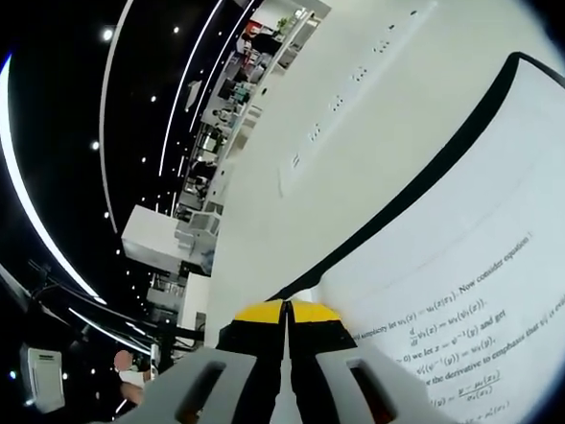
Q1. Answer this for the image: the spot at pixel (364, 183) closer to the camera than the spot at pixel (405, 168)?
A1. no

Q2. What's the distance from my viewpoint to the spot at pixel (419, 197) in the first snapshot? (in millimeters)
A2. 80 mm

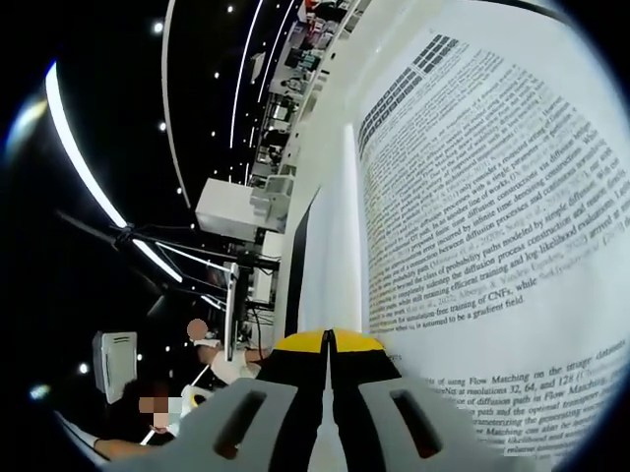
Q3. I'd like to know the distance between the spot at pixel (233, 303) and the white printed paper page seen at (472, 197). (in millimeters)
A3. 548 mm

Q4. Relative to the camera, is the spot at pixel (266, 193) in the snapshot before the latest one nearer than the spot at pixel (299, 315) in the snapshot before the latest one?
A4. no

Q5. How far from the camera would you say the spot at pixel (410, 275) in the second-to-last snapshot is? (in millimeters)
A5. 65 mm

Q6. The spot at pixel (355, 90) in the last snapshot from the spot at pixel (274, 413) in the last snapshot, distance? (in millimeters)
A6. 363 mm

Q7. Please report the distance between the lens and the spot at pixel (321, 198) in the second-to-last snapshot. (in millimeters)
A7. 166 mm

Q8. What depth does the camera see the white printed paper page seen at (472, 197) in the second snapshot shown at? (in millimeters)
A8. 59 mm

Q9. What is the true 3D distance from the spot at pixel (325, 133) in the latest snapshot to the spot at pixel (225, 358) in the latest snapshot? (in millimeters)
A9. 584 mm

